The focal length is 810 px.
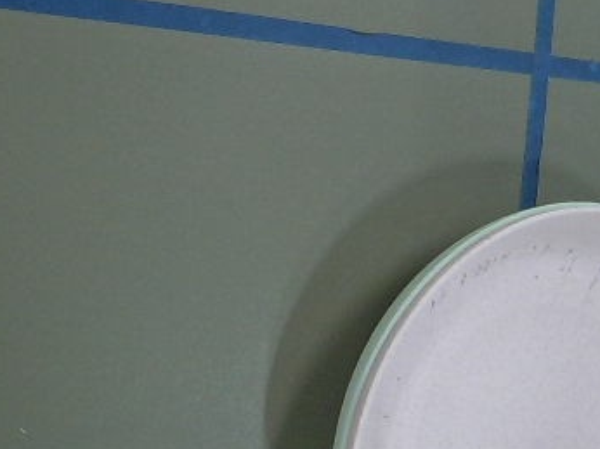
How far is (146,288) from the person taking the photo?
317 millimetres

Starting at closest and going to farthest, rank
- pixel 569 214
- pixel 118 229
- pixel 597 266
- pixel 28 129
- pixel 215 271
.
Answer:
pixel 28 129 < pixel 118 229 < pixel 215 271 < pixel 569 214 < pixel 597 266

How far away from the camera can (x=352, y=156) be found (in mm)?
350

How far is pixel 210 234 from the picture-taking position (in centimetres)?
32.6

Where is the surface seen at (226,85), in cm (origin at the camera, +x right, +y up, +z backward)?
(-2.9, 5.6, -31.9)

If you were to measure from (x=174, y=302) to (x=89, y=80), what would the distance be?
0.094 metres

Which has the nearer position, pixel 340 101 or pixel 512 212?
pixel 340 101

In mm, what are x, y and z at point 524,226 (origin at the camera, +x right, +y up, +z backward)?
(94, 0, -354)

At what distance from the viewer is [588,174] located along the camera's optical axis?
0.411m

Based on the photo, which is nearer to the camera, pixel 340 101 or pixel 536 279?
pixel 340 101

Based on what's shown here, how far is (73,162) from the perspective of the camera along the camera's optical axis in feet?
0.972

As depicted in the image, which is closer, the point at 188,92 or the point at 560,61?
the point at 188,92

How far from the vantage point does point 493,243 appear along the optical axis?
35.2 centimetres

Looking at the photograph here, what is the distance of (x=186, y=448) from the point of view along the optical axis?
1.096ft

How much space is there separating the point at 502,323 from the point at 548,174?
3.00 inches

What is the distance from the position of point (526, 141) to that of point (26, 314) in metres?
0.239

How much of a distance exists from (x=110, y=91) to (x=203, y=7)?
50mm

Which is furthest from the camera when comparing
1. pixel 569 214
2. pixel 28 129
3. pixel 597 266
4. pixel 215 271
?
pixel 597 266

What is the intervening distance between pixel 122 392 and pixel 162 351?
2.2 centimetres

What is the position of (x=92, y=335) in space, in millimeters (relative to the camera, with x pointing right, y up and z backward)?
(-80, -43, -310)

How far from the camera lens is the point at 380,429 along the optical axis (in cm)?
35.2

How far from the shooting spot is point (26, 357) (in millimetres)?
299

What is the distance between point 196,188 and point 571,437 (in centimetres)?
22.1
